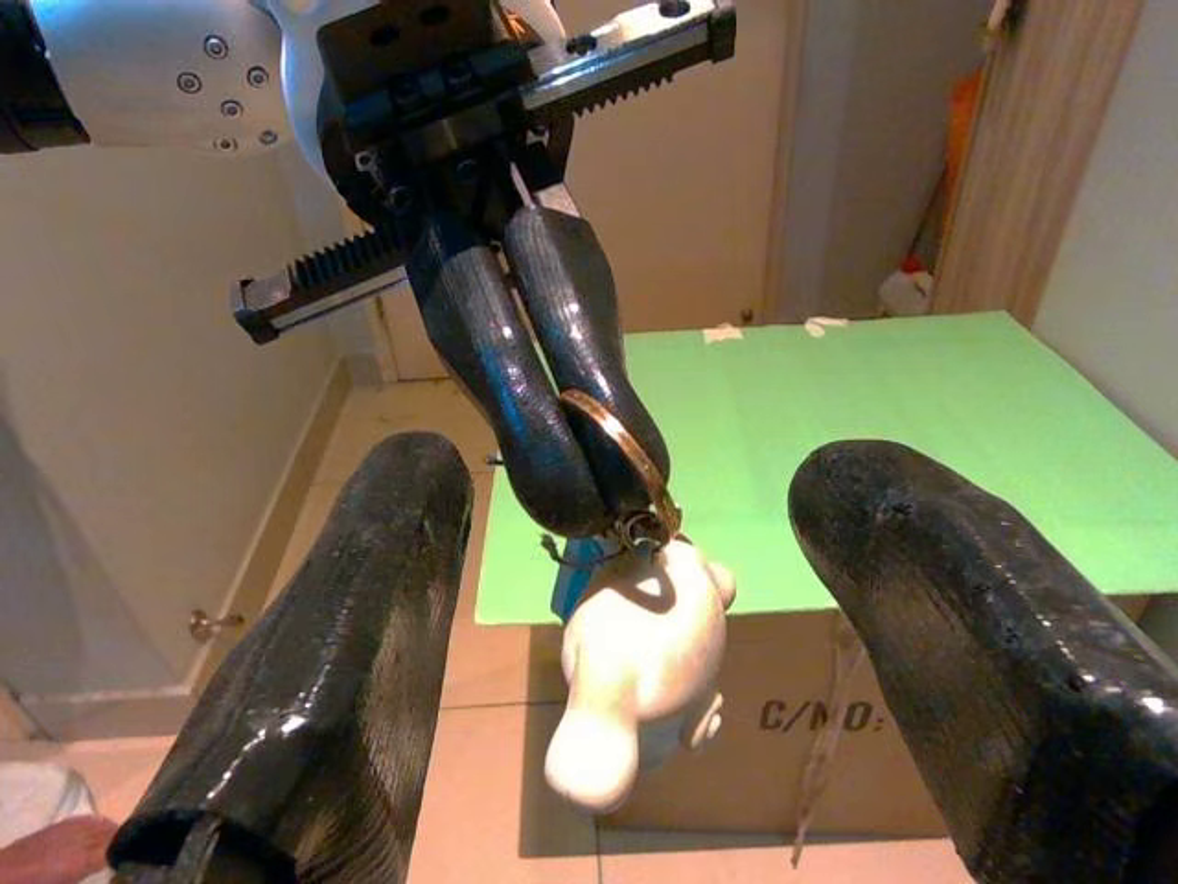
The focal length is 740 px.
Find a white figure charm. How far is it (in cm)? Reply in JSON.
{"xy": [645, 634], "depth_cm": 10.9}
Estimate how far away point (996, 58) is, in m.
1.04
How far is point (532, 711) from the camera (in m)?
1.02
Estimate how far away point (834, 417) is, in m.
0.74
